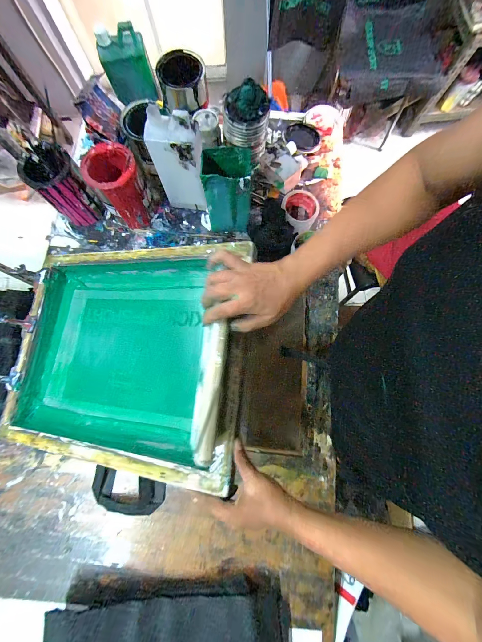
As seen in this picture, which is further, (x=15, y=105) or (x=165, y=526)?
(x=15, y=105)

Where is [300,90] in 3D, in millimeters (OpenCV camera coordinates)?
(375, -1445, 1551)

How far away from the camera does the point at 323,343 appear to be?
58.1cm

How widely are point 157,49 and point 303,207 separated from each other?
2177 millimetres

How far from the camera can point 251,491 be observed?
358 mm

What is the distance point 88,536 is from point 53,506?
10.0cm

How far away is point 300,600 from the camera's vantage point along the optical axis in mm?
486

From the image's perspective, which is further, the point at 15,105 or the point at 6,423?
the point at 15,105

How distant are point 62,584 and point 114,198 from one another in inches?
31.68

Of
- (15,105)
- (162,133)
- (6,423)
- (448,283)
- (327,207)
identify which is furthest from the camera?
(15,105)

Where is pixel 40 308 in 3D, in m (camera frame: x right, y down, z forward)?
(-0.452, -0.028, 0.558)

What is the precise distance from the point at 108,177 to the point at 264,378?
567 mm

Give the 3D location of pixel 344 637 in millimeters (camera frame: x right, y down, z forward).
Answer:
(237, 724, 565)

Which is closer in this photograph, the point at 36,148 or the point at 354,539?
the point at 354,539

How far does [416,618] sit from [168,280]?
22.92 inches

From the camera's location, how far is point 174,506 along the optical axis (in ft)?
1.758

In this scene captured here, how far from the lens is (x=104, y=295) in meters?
0.556

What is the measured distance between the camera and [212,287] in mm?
336

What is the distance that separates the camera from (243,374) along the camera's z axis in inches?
23.08

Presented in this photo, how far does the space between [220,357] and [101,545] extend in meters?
0.523

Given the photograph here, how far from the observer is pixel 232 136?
56.3 cm

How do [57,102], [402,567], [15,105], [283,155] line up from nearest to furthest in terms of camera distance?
[402,567] < [283,155] < [15,105] < [57,102]

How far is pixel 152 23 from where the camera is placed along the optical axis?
1.593 meters
